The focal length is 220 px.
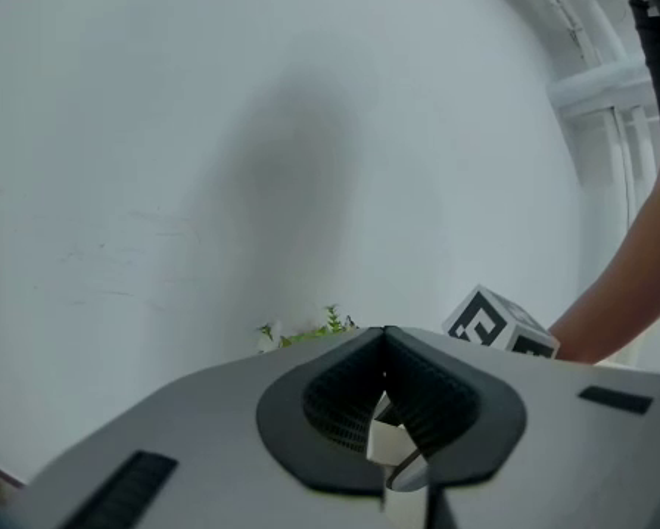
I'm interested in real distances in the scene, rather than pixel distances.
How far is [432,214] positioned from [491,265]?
1.025 feet

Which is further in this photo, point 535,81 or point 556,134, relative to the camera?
point 556,134

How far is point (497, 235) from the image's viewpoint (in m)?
0.601

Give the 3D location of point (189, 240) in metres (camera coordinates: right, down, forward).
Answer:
(-0.239, -0.033, 0.364)

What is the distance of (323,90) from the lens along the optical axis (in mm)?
391

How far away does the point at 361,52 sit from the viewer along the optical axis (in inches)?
15.62

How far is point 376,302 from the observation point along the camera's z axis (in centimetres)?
48.1

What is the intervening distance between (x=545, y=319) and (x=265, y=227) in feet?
4.274

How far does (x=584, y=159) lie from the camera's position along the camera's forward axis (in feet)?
2.776

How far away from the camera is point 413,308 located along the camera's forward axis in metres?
0.514

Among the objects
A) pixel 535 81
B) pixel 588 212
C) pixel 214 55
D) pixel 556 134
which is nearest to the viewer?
pixel 214 55

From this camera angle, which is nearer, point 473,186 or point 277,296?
point 277,296

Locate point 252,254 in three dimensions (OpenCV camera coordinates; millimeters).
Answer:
(-136, -16, 398)

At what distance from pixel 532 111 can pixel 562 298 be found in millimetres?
1092

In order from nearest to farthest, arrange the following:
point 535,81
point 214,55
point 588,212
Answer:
1. point 214,55
2. point 535,81
3. point 588,212

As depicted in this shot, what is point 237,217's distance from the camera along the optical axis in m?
0.383

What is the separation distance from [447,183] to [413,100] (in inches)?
9.65

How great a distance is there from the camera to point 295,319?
16.92 inches

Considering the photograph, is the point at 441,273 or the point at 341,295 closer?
the point at 341,295

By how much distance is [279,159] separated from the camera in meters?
0.390

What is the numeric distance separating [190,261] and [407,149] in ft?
1.670

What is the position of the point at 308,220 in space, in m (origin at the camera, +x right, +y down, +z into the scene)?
(-0.042, -0.082, 0.419)

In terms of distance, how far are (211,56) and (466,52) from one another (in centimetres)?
84.1
